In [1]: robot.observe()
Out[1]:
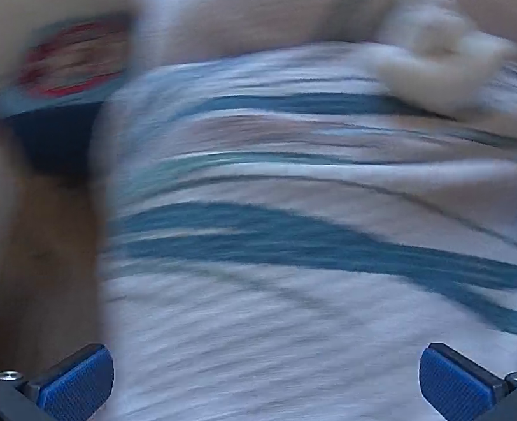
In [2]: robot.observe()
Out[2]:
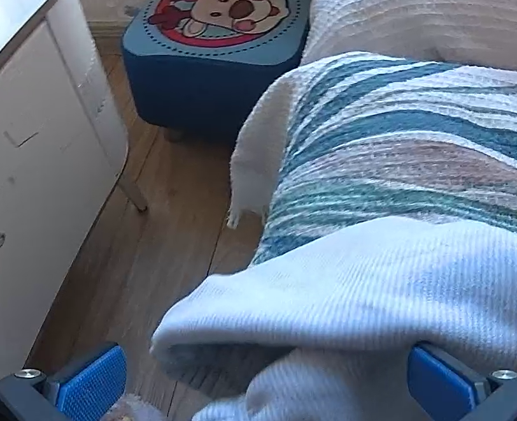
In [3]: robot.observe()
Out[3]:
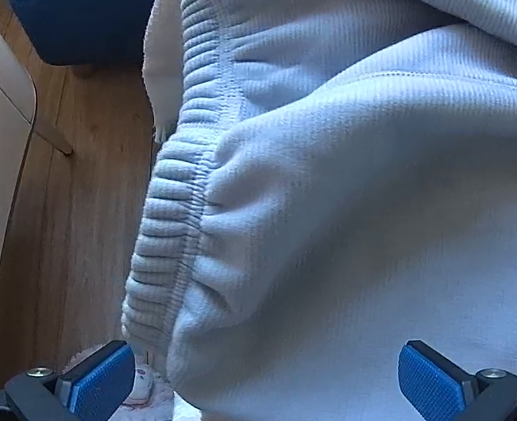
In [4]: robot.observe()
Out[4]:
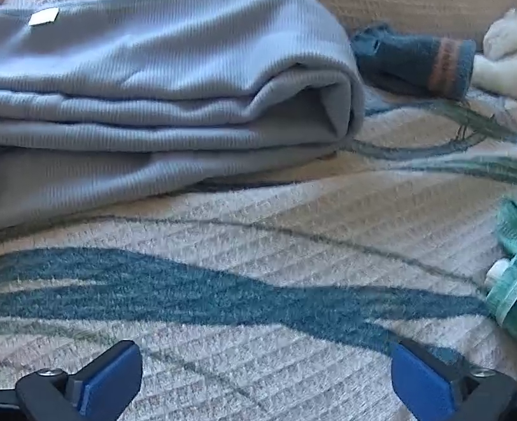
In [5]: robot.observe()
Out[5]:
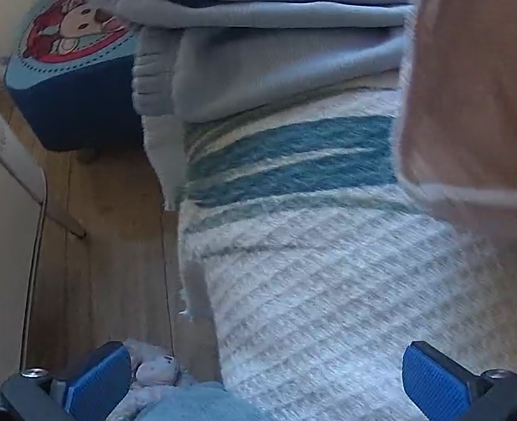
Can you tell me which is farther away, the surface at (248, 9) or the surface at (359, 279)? The surface at (248, 9)
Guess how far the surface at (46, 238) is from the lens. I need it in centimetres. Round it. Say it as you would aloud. Seventy-two centimetres
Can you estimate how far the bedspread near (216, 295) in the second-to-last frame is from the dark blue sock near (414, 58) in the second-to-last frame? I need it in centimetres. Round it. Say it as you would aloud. Twenty-six centimetres
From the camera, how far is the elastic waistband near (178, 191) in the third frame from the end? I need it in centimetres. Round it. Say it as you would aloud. Nineteen centimetres
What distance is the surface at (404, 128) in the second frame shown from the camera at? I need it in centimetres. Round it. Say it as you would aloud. Twenty-eight centimetres
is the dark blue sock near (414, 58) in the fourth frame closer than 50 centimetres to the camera Yep
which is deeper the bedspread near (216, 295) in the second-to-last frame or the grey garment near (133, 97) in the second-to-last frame The grey garment
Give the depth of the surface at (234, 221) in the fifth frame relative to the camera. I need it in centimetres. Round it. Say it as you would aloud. Twenty-six centimetres
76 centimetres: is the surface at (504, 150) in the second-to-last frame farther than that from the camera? Nope
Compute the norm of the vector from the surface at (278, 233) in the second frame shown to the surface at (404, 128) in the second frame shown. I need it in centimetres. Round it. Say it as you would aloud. Ten centimetres
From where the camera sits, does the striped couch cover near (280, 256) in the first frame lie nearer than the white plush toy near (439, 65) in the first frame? Yep
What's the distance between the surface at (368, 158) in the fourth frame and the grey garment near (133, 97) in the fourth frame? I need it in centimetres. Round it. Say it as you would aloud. Seventeen centimetres
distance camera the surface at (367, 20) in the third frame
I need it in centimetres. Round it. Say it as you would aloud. Twenty-two centimetres
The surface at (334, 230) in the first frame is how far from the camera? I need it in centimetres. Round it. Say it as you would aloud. Thirty centimetres
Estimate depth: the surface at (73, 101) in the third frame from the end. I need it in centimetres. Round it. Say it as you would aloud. Seventy-one centimetres
